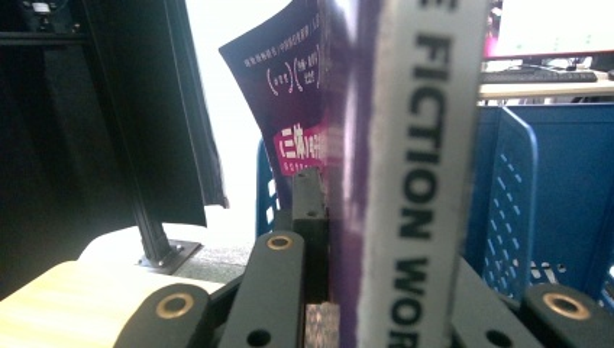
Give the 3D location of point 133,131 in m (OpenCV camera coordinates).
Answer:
(-0.749, -0.184, 1.361)

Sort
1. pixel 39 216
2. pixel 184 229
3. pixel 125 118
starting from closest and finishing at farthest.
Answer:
1. pixel 39 216
2. pixel 125 118
3. pixel 184 229

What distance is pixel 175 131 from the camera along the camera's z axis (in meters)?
1.339

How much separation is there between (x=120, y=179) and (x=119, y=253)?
354 millimetres

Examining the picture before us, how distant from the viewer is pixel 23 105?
1.106 meters

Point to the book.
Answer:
(404, 174)

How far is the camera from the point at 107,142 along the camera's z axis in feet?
4.448

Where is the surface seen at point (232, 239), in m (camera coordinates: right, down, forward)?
(-0.387, 0.347, 1.645)

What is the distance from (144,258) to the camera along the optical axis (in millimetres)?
1501

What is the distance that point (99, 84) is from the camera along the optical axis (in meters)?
1.261

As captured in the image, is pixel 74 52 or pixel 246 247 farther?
pixel 246 247

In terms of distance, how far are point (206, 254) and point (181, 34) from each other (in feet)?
3.455

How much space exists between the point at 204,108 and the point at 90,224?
783 millimetres

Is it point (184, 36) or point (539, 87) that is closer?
point (539, 87)

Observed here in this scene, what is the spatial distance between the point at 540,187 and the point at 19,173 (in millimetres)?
1464

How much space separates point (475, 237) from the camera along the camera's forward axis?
0.888 ft

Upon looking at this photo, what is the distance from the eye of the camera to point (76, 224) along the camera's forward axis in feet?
4.313

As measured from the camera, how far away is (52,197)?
3.982 ft
